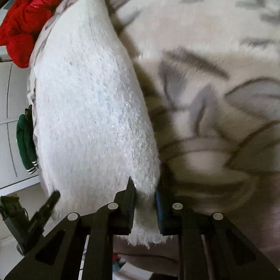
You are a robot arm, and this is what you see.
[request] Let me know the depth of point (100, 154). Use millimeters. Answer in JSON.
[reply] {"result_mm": 118}
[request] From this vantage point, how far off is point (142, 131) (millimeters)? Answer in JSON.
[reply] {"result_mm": 92}
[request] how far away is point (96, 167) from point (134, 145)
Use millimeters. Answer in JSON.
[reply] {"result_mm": 54}
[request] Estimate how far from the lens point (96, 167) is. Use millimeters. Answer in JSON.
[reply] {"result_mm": 124}
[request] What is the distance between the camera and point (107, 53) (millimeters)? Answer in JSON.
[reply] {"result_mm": 89}
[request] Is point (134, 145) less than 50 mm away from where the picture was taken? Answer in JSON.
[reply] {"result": false}
